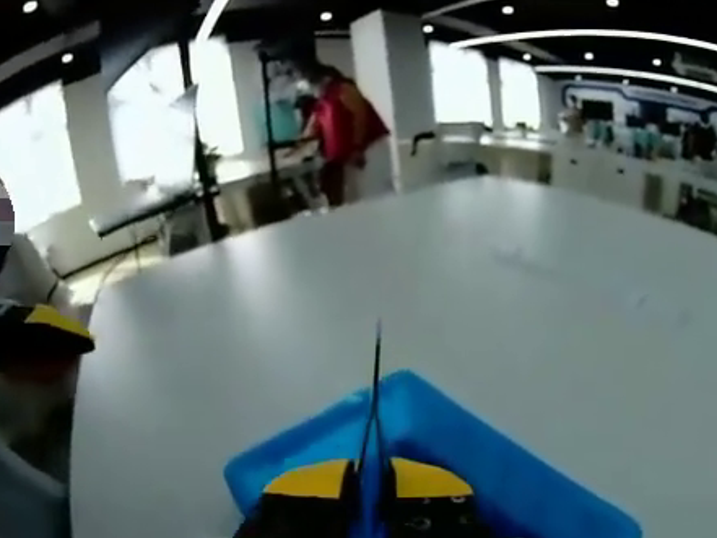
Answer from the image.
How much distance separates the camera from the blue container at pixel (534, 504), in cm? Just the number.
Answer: 12.6
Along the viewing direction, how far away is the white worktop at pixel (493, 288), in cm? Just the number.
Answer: 39.6
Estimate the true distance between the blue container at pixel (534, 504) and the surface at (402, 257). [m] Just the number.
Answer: 0.407
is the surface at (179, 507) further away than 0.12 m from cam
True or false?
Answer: true
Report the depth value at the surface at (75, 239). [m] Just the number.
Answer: 3.042
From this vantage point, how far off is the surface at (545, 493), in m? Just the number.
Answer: 0.122
